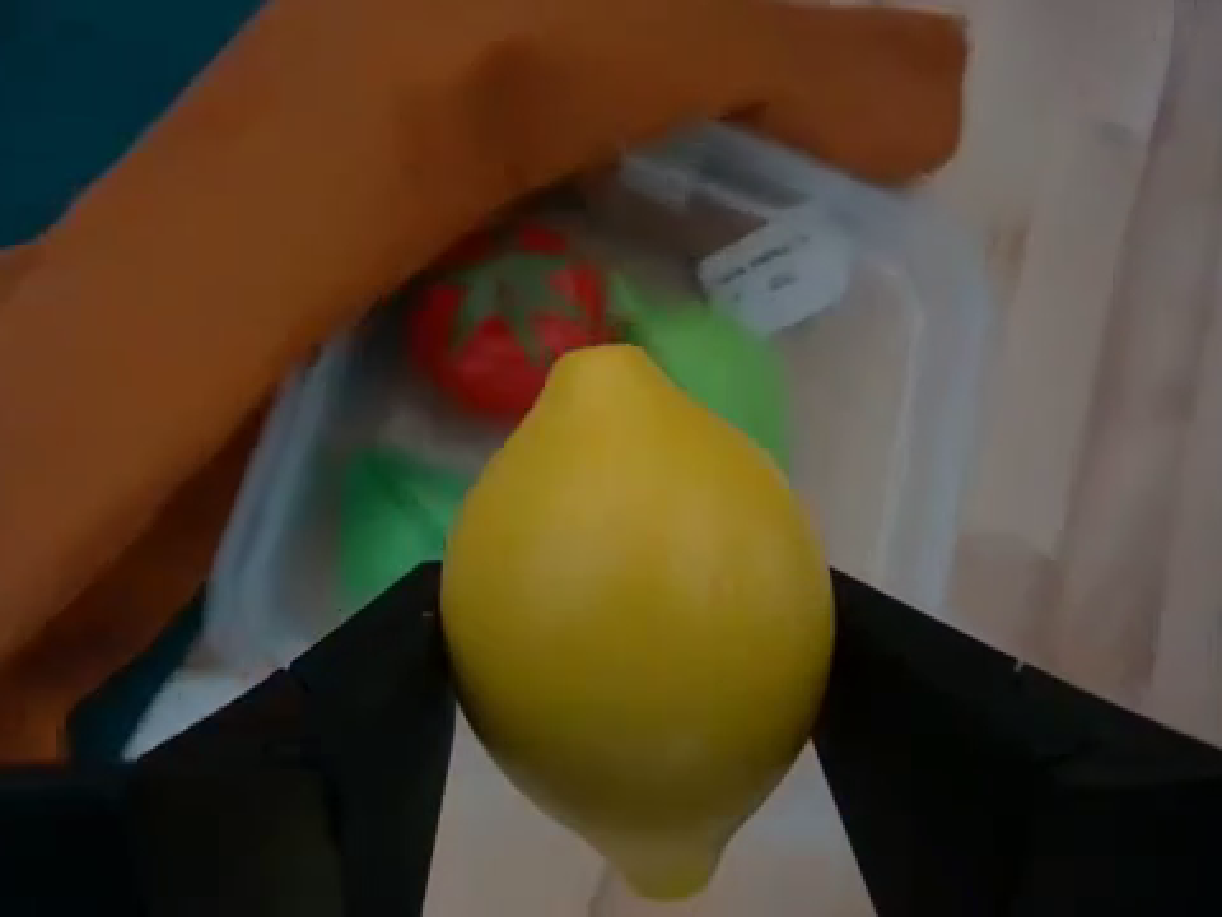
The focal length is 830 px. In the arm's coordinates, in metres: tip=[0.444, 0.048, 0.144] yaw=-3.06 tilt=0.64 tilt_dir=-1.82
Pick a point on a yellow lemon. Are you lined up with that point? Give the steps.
Yellow lemon: at (637, 612)
Where the gripper would land if it went straight down: (626, 610)
Error right in the picture: about -0.009 m
Error up in the picture: about -0.003 m
Picture right, in the arm's axes = (cos(yaw), sin(yaw)) = (cos(-3.06), sin(-3.06)) = (-0.997, -0.082)
Picture up, in the arm's axes = (-sin(yaw), cos(yaw)) = (0.082, -0.997)
Move = error right * picture right + error up * picture up = -0.009 * (-0.997, -0.082) + (-0.003) * (0.082, -0.997) = (0.009, 0.004) m
Target = tip + move = (0.444, 0.048) + (0.009, 0.004) = (0.453, 0.052) m
Length of the move = sqrt(0.009^2 + 0.004^2) = 0.010 m
Lined up (within 0.02 m)? 0.010 < 0.02, so yes
